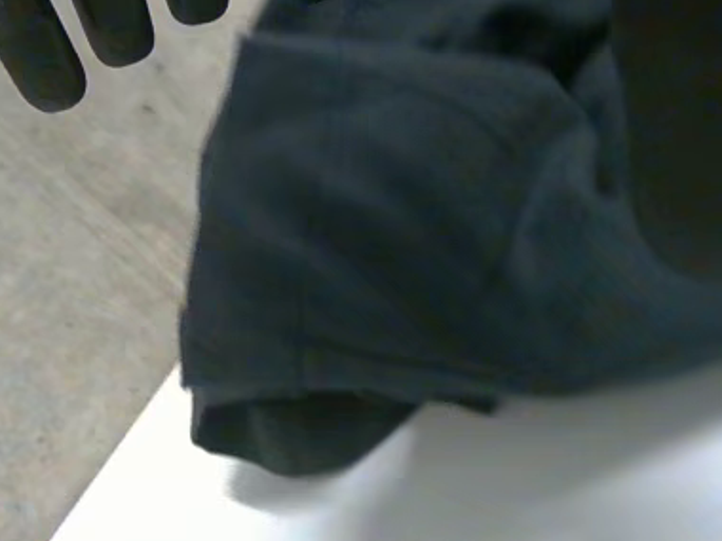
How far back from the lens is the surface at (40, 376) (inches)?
Approx. 21.5 in.
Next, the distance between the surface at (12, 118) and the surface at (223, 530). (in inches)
Approx. 14.2 in.
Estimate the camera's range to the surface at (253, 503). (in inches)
Approx. 14.7 in.
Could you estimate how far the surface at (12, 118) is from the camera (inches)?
Approx. 21.6 in.
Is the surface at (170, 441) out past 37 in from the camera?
No.
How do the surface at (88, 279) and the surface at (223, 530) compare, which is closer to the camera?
The surface at (223, 530).
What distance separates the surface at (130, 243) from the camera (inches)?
Approx. 23.4 in.
